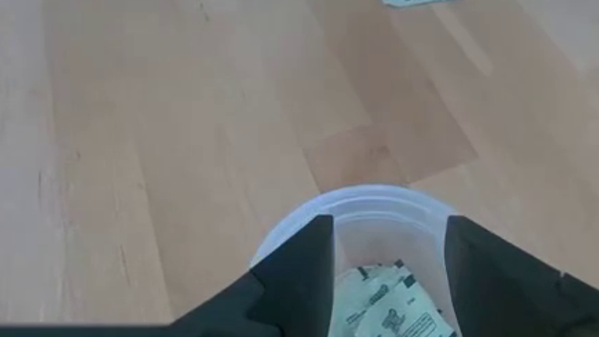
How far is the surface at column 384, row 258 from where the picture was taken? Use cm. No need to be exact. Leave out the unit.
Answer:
22
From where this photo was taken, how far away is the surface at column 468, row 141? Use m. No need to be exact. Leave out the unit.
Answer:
0.26
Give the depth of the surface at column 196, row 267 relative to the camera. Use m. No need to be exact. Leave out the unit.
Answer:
0.24
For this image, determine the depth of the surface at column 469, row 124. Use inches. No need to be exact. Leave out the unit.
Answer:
10
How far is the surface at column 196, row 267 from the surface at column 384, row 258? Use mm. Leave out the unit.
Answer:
97
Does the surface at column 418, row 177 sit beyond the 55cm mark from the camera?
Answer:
no
